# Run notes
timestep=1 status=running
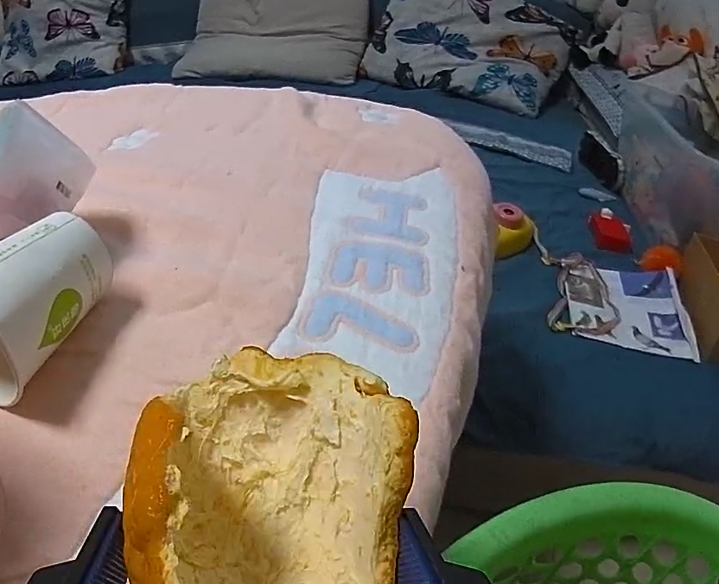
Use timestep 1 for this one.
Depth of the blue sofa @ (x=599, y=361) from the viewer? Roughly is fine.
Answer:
Its depth is about 697 mm.
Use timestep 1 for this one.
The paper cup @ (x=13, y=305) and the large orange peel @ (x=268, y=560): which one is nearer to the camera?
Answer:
Closer: the large orange peel
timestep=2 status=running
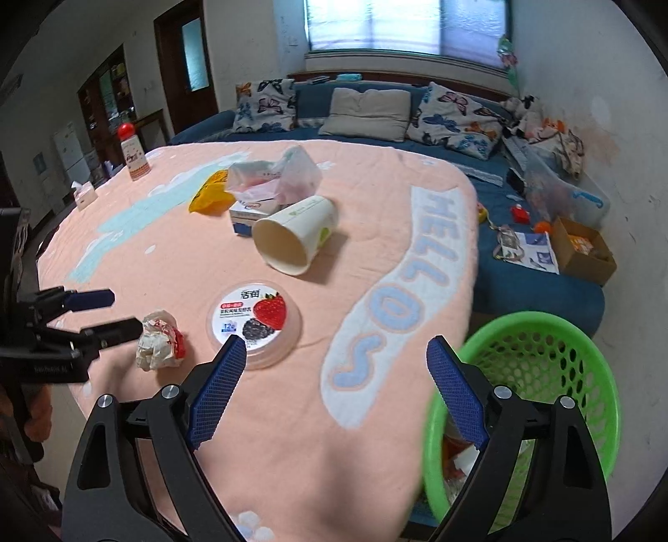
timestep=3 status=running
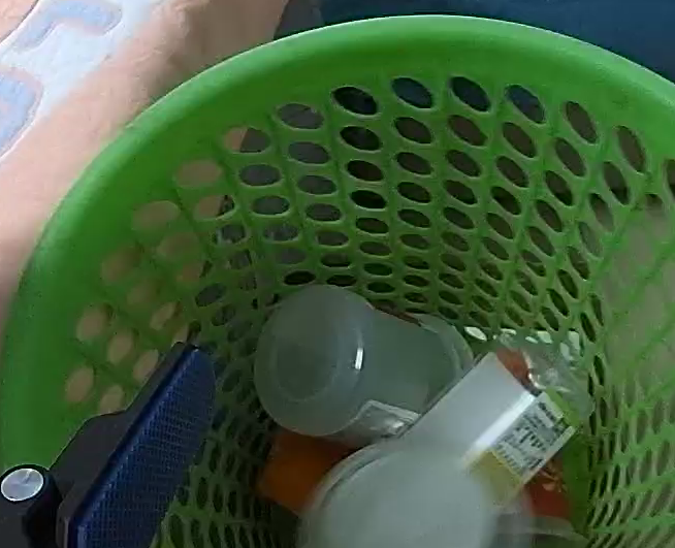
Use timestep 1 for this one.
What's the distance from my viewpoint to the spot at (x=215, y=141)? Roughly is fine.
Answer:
Close to 419 mm.
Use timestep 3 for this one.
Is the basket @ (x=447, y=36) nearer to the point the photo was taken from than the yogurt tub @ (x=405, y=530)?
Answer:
yes
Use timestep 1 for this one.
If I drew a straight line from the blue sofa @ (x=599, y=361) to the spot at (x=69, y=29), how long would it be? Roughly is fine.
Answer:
Approximately 1955 mm.
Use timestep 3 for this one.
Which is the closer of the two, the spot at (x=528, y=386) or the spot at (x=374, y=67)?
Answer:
The spot at (x=374, y=67) is closest.
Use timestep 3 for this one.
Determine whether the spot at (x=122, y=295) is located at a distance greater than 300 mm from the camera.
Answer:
no
